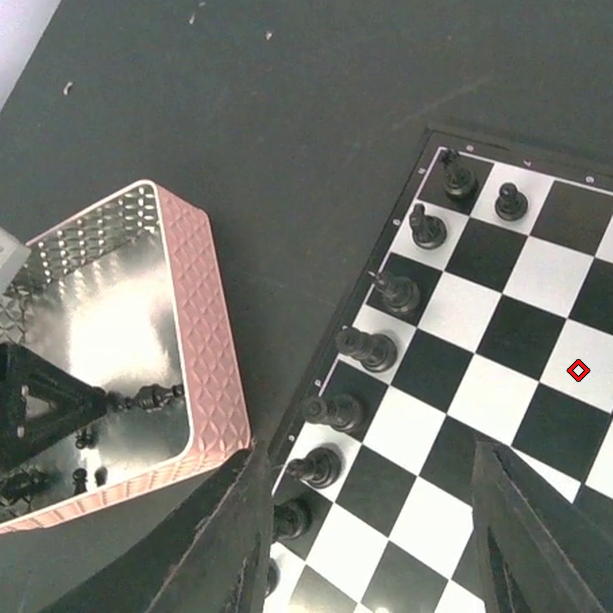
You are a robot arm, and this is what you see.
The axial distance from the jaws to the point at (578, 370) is 12.3cm.
